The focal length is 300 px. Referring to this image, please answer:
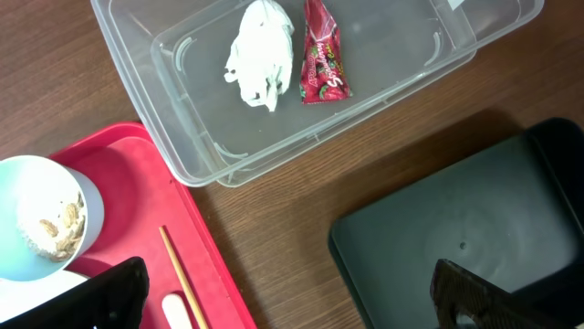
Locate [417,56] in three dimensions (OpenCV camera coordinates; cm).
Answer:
(14.2, -11.9, 32.6)

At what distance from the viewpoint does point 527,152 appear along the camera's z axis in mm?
321

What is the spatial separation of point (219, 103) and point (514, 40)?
335mm

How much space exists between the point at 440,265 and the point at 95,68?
15.11 inches

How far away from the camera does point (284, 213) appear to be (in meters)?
0.322

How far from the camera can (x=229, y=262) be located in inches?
12.57

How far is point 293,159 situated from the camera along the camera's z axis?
32.4 centimetres

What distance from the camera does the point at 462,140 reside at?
0.324m

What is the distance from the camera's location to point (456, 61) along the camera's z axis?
32.6cm

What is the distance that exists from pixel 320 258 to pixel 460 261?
15.1 centimetres

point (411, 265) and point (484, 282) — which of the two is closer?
point (484, 282)

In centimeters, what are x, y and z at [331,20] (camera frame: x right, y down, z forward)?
(4.5, -15.1, 31.1)

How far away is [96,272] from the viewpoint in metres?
0.318

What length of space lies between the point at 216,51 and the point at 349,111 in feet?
0.583

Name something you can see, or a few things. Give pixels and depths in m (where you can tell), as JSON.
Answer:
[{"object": "clear tub", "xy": [182, 110]}, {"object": "white tissue", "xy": [260, 53], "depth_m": 0.297}]

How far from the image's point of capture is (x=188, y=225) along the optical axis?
1.043ft

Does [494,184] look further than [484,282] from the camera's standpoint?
Yes

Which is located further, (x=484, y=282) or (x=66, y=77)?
(x=66, y=77)
